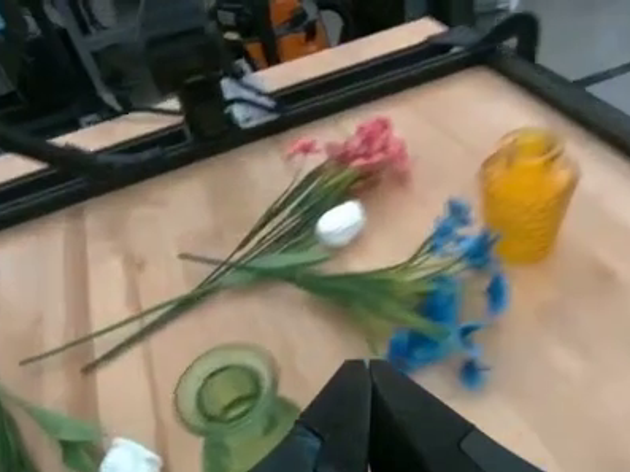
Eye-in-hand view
[request] Moving a pointer rightward across the image, is the green vase at pixel (232, 407) reached after the yellow vase at pixel (529, 174)?
[reply] No
[request] If I exchange the positions of the green vase at pixel (232, 407) and the yellow vase at pixel (529, 174), which way does the green vase at pixel (232, 407) travel in this photo, left or right?
[reply] Right
[request] Suppose the image is mirrored top-to-bottom; is the green vase at pixel (232, 407) then positioned higher in it than the yellow vase at pixel (529, 174)?
[reply] Yes
[request] With y measured upward from the image's bottom edge, which of the green vase at pixel (232, 407) or the yellow vase at pixel (529, 174) comes first when sorting by y ascending?
[reply] The green vase
